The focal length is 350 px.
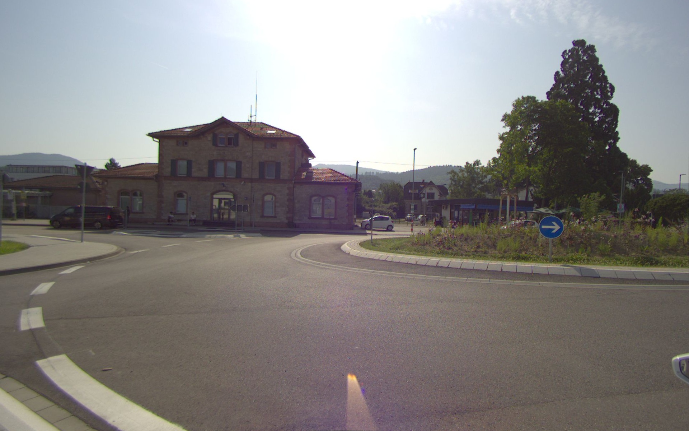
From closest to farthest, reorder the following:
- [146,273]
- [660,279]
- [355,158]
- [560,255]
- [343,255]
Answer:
[660,279] → [146,273] → [560,255] → [343,255] → [355,158]

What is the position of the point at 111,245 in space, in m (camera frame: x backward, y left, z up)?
(-16.12, 10.77, -1.19)

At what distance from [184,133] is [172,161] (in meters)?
3.00

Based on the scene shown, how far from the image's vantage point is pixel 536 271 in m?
8.89

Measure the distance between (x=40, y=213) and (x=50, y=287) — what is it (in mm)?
40554

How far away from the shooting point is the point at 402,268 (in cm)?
960

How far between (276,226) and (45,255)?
22602mm

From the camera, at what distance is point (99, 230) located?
26243 mm

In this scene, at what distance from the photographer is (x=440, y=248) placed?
1328cm

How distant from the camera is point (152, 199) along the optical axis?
1418 inches

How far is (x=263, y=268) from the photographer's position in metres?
10.2

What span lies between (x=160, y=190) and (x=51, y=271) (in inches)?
1117

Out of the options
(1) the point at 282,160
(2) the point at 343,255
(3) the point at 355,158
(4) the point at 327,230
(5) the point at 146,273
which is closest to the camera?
(5) the point at 146,273

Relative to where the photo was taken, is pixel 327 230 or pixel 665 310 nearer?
pixel 665 310

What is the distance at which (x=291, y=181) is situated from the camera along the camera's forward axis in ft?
115

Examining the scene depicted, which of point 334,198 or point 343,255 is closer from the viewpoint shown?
point 343,255

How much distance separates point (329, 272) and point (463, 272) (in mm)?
3385

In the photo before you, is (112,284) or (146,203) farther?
(146,203)

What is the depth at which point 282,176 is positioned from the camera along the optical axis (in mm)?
35266

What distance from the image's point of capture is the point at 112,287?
769 cm

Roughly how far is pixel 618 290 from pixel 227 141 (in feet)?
127

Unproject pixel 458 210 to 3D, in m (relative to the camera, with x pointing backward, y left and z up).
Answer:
(-45.49, -14.27, 0.90)

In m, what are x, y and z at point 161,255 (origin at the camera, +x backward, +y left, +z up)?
(-13.58, 7.13, -1.37)
